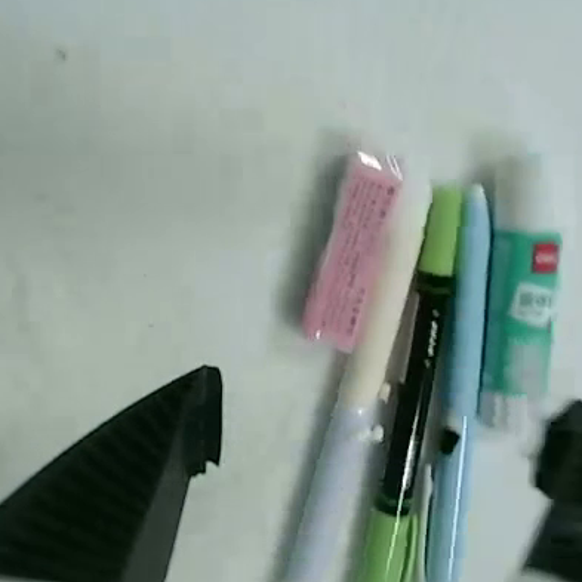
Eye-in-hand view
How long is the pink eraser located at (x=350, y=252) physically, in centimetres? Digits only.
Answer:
6.1
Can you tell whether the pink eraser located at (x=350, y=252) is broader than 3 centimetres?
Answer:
No
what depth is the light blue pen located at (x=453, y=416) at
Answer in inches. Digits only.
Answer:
8.8
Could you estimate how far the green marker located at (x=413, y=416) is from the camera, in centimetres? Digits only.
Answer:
22.4
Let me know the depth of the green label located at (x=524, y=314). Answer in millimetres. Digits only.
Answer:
214
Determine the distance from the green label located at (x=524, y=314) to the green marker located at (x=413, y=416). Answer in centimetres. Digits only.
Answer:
4.9
